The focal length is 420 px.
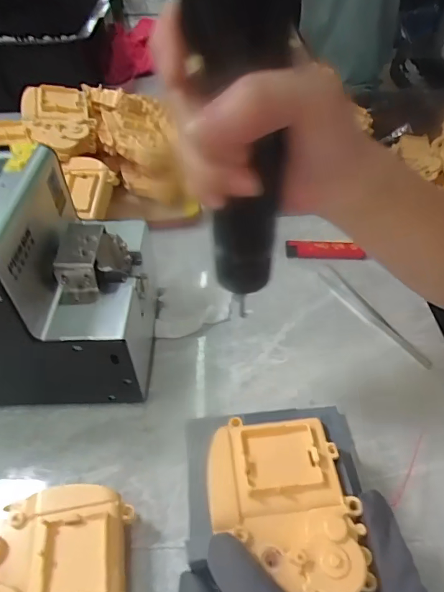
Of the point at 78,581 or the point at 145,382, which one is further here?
the point at 145,382

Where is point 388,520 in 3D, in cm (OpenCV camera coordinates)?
(8.3, 11.2, 20.7)

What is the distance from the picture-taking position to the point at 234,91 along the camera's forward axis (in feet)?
0.502

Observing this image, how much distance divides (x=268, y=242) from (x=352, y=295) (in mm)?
196

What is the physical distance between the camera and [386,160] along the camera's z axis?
0.214 meters

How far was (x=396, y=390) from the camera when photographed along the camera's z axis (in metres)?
0.320

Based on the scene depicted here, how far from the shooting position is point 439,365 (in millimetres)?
332

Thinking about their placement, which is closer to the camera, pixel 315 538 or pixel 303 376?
pixel 315 538

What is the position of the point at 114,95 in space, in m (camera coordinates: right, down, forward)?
(-0.127, -0.237, 0.492)

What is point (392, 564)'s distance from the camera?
0.192 meters

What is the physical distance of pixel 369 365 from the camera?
335 mm

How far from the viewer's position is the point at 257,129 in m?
0.159

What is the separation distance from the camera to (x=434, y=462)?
0.280 m

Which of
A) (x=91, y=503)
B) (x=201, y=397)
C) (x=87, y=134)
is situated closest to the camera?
(x=91, y=503)

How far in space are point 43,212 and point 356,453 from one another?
10.69 inches

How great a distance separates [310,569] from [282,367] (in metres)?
0.164

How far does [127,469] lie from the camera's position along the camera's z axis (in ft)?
0.925

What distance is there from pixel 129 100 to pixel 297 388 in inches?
15.20

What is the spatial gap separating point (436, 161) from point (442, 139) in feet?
0.196

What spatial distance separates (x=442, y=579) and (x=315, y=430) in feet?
0.367

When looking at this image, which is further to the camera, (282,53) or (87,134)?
(87,134)

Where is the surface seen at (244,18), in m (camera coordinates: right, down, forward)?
(0.010, -0.125, 0.187)

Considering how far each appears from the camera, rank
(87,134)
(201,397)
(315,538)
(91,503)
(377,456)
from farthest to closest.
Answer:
(87,134)
(201,397)
(377,456)
(91,503)
(315,538)
